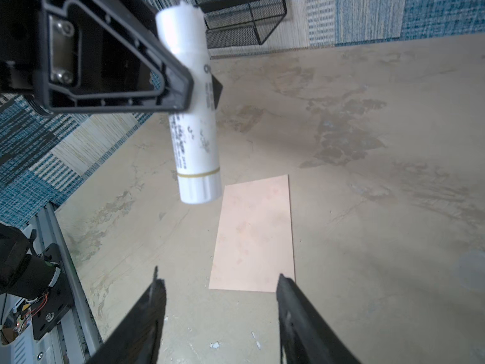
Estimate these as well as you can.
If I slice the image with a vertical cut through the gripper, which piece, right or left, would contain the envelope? right
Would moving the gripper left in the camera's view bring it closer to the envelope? no
